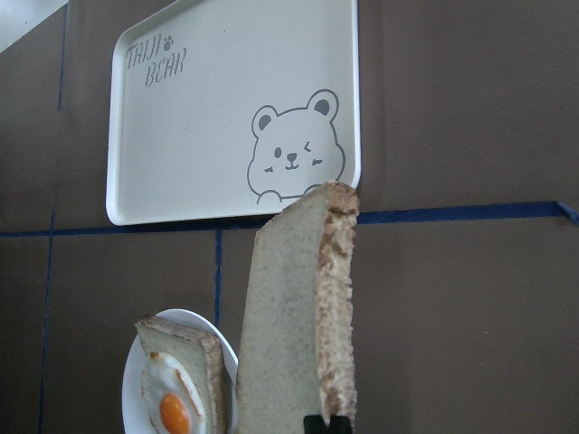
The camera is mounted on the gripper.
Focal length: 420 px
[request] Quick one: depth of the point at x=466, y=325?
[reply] Roughly 11.4 in.
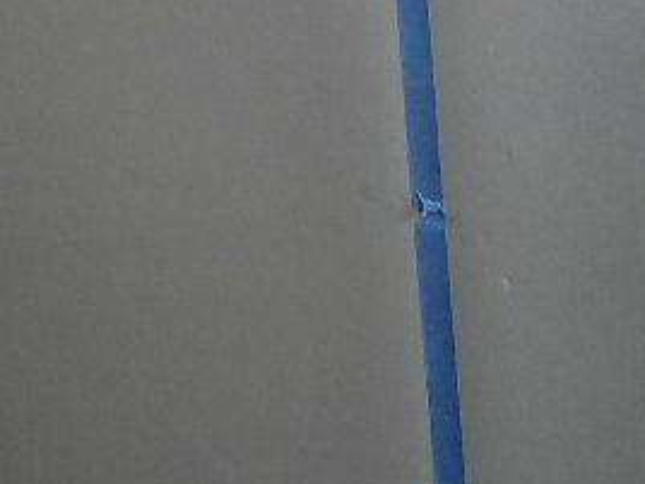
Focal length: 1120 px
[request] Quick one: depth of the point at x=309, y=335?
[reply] Roughly 14.6 in.
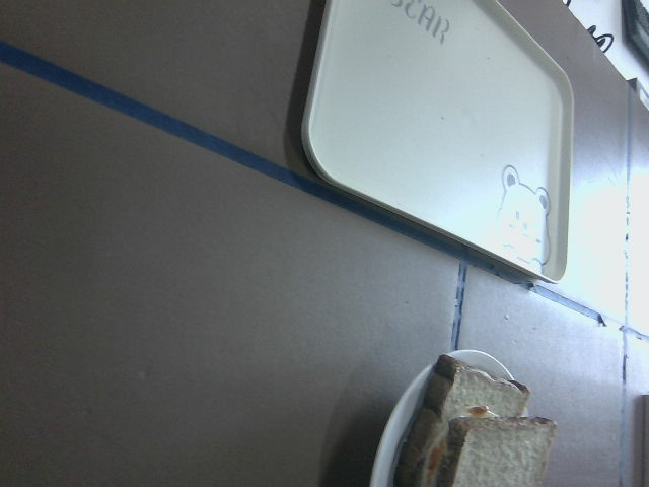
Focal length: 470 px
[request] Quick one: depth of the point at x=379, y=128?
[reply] Roughly 14.5 in.
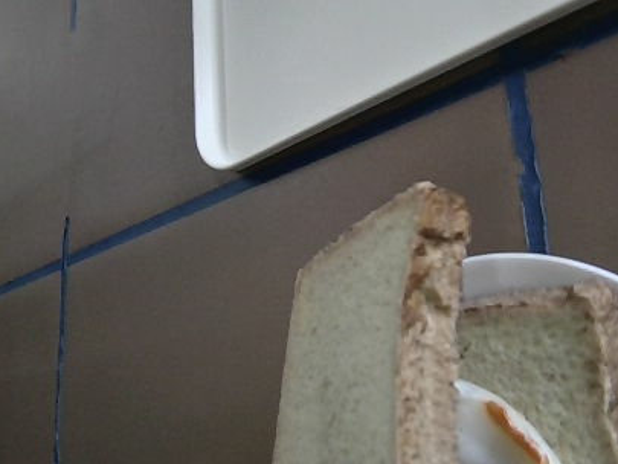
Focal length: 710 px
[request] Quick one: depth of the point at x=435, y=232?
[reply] Roughly 6.0 in.
